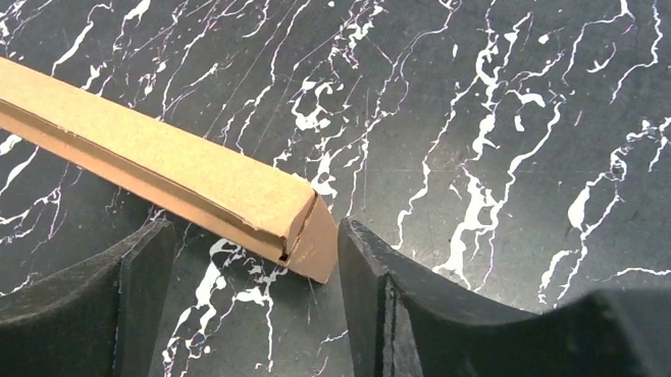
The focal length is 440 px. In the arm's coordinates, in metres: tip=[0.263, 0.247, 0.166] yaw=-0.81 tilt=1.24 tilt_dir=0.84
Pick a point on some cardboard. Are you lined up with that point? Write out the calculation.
Cardboard: pixel (255, 205)
Spot straight below the gripper: (258, 233)
Error right in the image ~ -0.002 m
Error up in the image ~ 0.011 m
Image right, in the arm's axes = (cos(yaw), sin(yaw)) = (cos(-0.81), sin(-0.81)) = (0.689, -0.724)
Image up, in the arm's axes = (-sin(yaw), cos(yaw)) = (0.724, 0.689)
Move = error right * image right + error up * image up = -0.002 * (0.689, -0.724) + 0.011 * (0.724, 0.689) = (0.007, 0.009) m
Goal = tip + move = (0.263, 0.247) + (0.007, 0.009) = (0.270, 0.256) m
Length of the move = sqrt(0.007**2 + 0.009**2) = 0.011 m
Lined up (within 0.02 m)? 0.011 < 0.02, so yes
